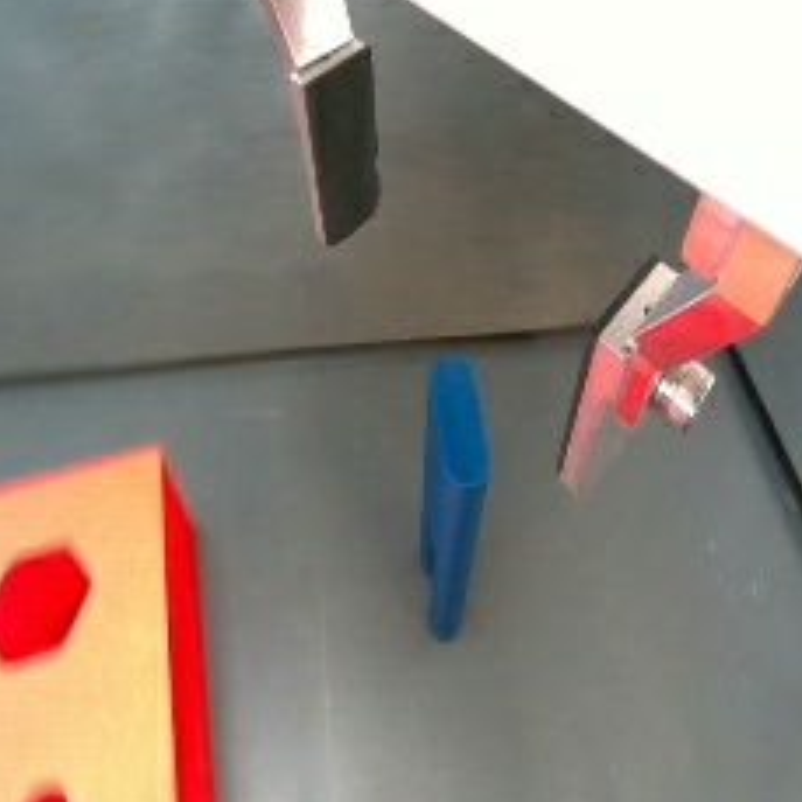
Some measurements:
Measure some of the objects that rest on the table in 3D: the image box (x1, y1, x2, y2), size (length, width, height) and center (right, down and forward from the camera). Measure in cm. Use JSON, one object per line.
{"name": "blue plastic block", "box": [420, 357, 490, 641], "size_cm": [4.0, 1.7, 10.0], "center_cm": [1.7, 3.9, 21.2]}

